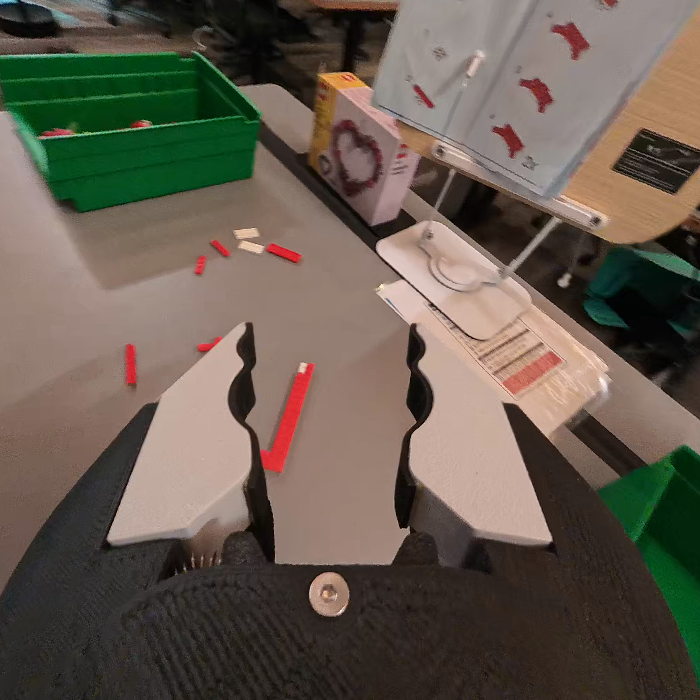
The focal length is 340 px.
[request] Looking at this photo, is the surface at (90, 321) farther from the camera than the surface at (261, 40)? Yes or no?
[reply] No.
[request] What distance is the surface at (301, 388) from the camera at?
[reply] Approx. 37.7 cm.
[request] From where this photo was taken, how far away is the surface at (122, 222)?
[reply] Approx. 46.0 cm.
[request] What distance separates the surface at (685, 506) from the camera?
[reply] Approx. 34.7 cm.
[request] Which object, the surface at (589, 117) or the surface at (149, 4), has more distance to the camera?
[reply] The surface at (149, 4).
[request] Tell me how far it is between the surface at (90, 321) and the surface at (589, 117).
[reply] Approx. 53.7 cm.
